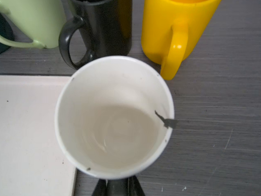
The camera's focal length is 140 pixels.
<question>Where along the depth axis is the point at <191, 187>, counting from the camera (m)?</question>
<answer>0.166 metres.</answer>
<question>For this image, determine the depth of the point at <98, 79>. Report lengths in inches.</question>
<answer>4.5 inches.</answer>
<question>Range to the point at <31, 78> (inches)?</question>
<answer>8.2 inches.</answer>
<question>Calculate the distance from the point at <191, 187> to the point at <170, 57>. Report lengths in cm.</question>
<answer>14.2 centimetres.</answer>
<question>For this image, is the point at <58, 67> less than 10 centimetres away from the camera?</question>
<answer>No.</answer>
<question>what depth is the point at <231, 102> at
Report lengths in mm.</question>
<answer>205 millimetres.</answer>
